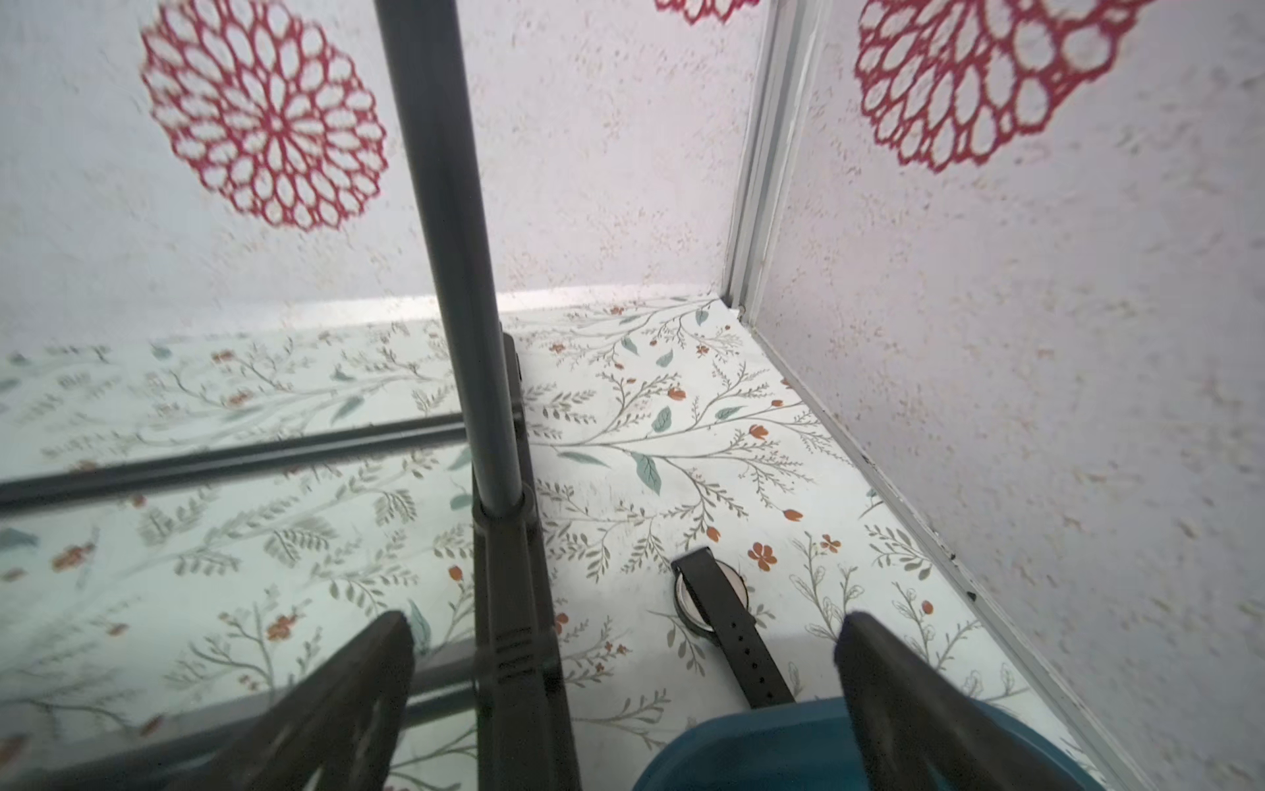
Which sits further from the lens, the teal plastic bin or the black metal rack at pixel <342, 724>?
the teal plastic bin
